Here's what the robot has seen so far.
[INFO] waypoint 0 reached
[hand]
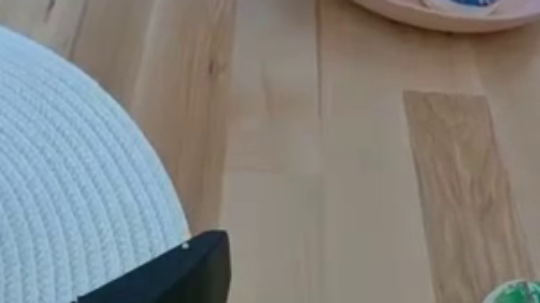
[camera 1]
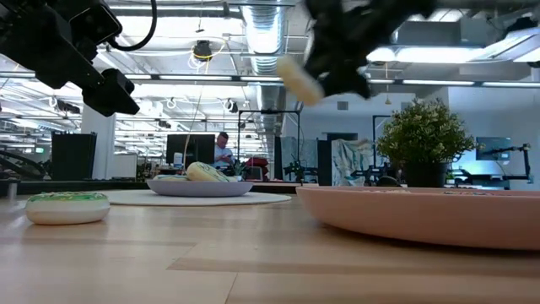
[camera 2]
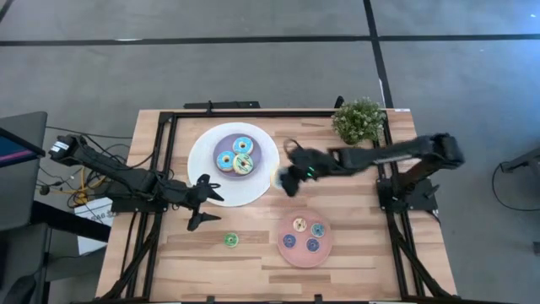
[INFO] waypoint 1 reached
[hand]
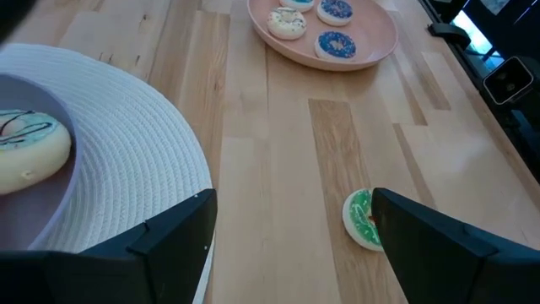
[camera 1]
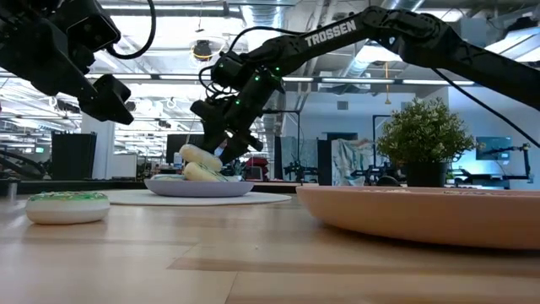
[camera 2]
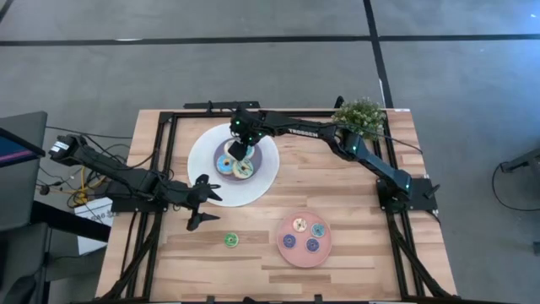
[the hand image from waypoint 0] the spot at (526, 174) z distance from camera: 26.4 centimeters.
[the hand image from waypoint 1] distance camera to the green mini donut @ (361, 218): 20.1 centimeters.
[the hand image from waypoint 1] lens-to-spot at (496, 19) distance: 210.6 centimeters.
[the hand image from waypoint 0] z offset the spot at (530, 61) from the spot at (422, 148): 4.4 centimeters.
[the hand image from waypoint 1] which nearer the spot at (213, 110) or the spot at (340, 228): The spot at (340, 228).
